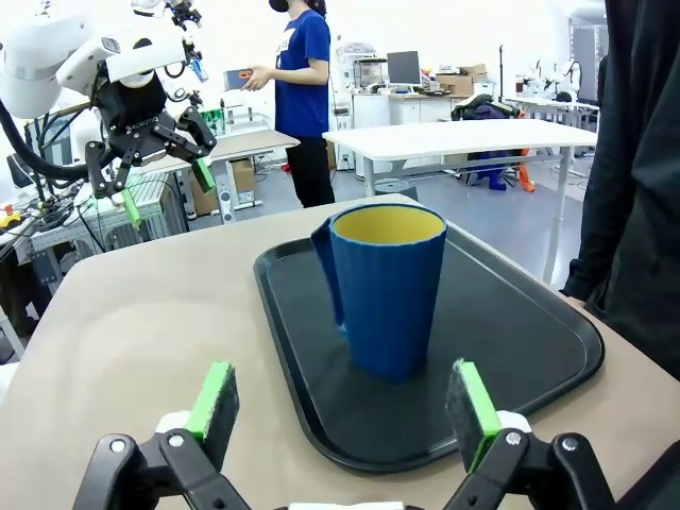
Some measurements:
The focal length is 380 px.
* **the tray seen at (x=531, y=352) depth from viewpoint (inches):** 11.6
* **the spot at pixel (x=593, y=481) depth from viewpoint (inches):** 2.6
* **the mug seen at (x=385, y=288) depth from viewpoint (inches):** 9.9
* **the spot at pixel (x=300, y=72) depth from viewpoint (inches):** 62.3
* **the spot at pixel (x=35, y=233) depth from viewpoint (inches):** 47.9
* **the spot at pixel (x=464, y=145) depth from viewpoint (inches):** 43.0
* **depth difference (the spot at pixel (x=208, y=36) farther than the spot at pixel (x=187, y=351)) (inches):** 116.6
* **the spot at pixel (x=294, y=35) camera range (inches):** 61.5
